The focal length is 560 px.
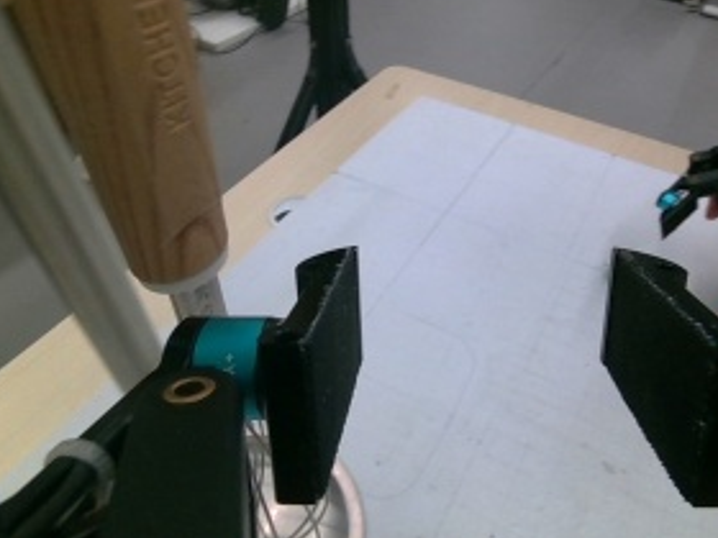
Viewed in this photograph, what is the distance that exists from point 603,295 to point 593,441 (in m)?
0.144

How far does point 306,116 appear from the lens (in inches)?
60.77

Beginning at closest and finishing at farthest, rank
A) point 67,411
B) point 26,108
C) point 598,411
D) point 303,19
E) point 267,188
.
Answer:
point 26,108 < point 598,411 < point 67,411 < point 267,188 < point 303,19

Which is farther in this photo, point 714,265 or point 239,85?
point 239,85

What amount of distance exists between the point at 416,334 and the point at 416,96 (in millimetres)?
412

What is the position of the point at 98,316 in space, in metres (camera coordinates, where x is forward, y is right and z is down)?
(0.178, -0.077, 0.014)

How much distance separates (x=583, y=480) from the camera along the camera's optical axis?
0.355 m

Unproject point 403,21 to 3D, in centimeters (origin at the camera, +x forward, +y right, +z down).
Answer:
(236.5, 19.7, -105.9)

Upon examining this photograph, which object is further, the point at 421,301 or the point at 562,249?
the point at 562,249

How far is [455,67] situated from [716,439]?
7.156 feet

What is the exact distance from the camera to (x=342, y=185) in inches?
22.87

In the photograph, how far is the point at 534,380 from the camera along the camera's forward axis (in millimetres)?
410

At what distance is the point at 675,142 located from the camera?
5.625ft

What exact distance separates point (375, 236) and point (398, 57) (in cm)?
180.9

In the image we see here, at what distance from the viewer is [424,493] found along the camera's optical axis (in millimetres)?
356

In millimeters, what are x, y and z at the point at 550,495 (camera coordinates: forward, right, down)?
(349, 125, 148)

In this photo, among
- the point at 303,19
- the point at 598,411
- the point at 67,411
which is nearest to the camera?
the point at 598,411

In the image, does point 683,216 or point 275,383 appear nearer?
point 275,383

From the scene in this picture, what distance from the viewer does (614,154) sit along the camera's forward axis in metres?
0.637

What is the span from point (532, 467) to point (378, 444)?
10.5 cm

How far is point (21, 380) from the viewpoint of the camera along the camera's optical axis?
448mm

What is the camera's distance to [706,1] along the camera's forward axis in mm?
2527

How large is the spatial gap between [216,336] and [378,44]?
231.7 centimetres
